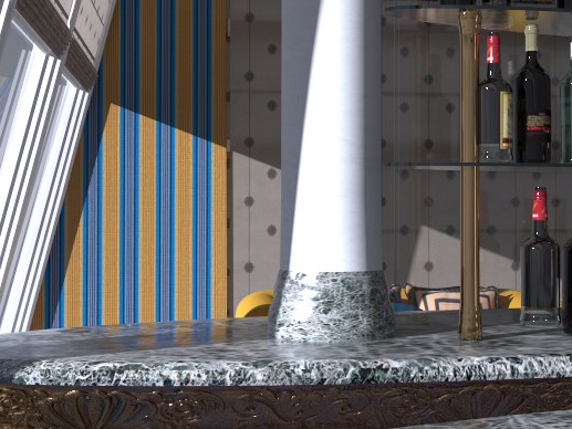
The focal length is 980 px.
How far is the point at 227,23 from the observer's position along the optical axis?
7150mm

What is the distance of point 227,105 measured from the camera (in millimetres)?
7146

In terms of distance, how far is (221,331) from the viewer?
180cm

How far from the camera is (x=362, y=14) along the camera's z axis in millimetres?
1672

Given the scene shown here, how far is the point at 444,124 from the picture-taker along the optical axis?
1774mm

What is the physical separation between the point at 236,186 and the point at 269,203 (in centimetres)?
27

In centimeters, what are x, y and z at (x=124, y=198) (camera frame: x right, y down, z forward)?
(-114, -11, 697)

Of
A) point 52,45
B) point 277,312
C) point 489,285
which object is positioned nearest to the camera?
point 277,312

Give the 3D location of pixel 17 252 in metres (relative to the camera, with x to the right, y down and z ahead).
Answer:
(-6.82, 0.97, 25.10)

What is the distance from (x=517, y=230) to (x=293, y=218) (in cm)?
44

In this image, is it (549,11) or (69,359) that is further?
(549,11)

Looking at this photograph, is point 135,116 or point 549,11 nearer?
point 549,11

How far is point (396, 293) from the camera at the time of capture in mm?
1746

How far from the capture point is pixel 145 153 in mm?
6978

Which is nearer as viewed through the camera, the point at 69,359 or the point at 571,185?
the point at 69,359

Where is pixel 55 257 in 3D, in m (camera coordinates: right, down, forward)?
(-1.61, 0.30, 6.92)

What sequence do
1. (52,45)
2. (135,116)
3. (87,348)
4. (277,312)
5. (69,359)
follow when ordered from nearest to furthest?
(69,359), (87,348), (277,312), (52,45), (135,116)

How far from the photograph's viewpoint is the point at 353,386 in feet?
4.67

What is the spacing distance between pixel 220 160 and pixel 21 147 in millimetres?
1898

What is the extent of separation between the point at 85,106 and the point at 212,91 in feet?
2.94

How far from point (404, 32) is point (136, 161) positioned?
537 cm

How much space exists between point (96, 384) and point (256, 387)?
23 centimetres

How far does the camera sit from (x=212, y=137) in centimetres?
702
